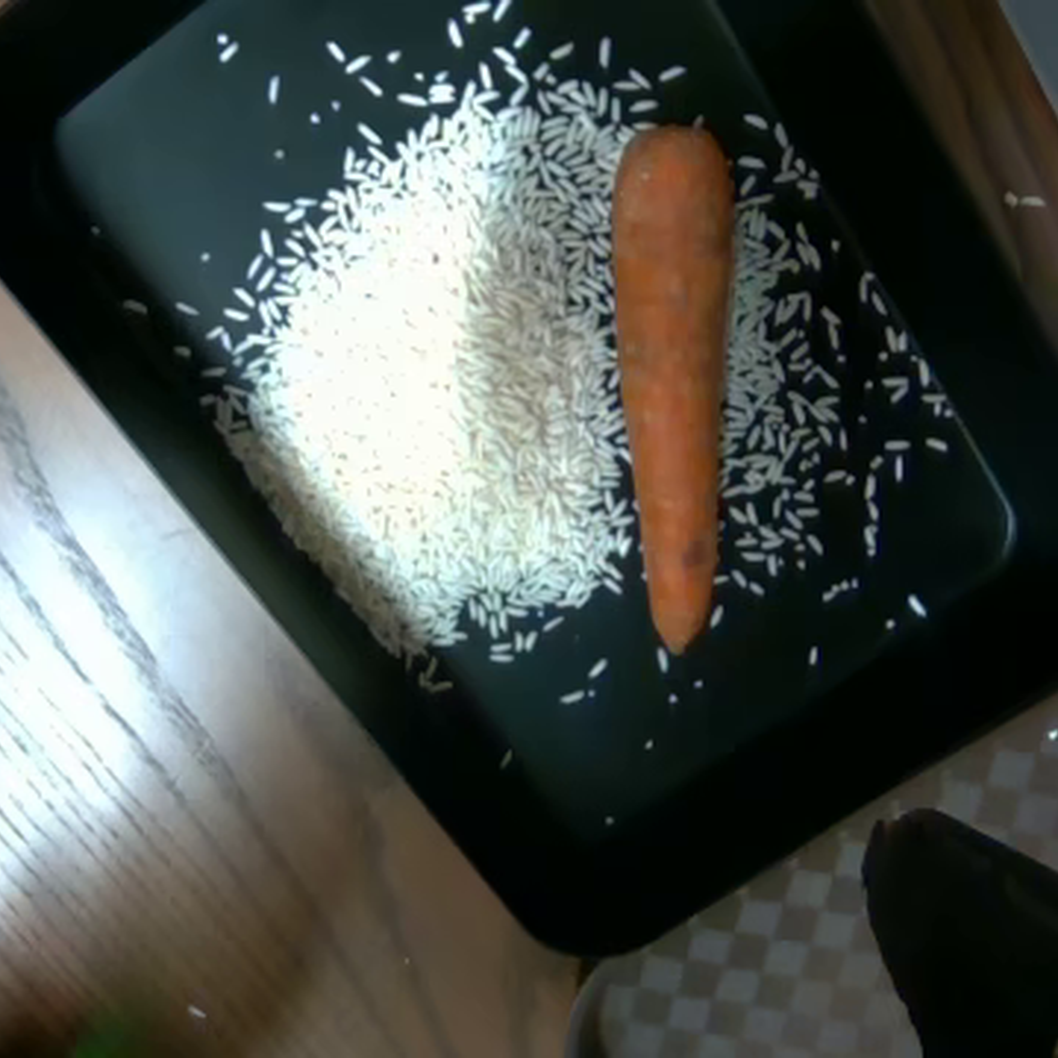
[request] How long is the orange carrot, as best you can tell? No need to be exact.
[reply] Approximately 14 centimeters
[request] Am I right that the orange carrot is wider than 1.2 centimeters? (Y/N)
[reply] Y
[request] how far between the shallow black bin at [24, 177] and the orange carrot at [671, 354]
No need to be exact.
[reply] Approximately 16 centimeters
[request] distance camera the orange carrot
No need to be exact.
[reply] Approximately 23 centimeters
